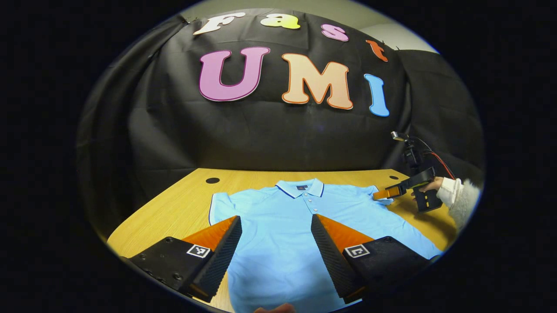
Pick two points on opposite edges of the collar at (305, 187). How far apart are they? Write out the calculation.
True size ≈ 14.0 cm
Opposite edges: (280, 189), (324, 187)
Size in pixels = sqrt((324 - 280)^2 + (189 - 187)^2) = 44 px
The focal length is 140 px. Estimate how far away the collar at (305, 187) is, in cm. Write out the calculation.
Depth = focal length * true size / size in pixels = 140 * 14.0 / 44 = 44.5 cm
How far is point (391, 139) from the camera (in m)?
0.560
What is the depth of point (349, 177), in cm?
53.3
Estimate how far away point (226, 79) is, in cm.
45.5
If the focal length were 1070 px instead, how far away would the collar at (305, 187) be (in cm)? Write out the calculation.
Depth = focal length * true size / size in pixels = 1070 * 14.0 / 44 = 340.5 cm
